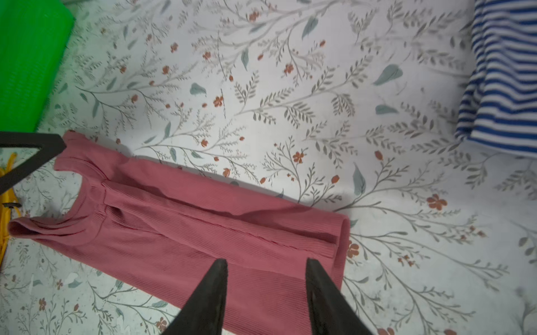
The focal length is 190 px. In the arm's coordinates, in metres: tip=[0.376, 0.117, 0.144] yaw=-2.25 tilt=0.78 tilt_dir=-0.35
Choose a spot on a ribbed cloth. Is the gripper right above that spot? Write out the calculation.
Ribbed cloth: pixel (153, 220)
Where the gripper would land: (294, 243)
Error right in the image ~ -0.188 m
Error up in the image ~ 0.019 m
Image right, in the arm's axes = (cos(yaw), sin(yaw)) = (cos(-2.25), sin(-2.25)) = (-0.628, -0.778)
Image up, in the arm's axes = (-sin(yaw), cos(yaw)) = (0.778, -0.628)
Move = error right * image right + error up * image up = -0.188 * (-0.628, -0.778) + 0.019 * (0.778, -0.628) = (0.133, 0.134) m
Goal = tip + move = (0.376, 0.117) + (0.133, 0.134) = (0.509, 0.251) m
Length of the move = sqrt(0.133**2 + 0.134**2) = 0.189 m
Lined up (within 0.02 m)? 0.189 >= 0.02, so no
